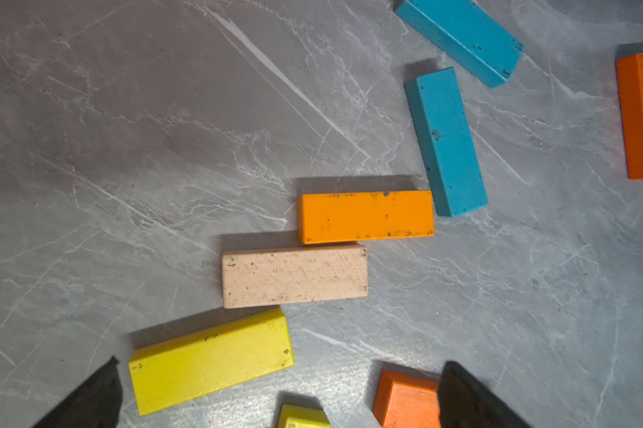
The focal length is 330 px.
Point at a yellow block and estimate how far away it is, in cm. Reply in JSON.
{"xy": [184, 368], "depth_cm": 18.0}
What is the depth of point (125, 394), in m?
0.188
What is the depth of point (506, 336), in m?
0.235
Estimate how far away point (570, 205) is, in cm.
24.6
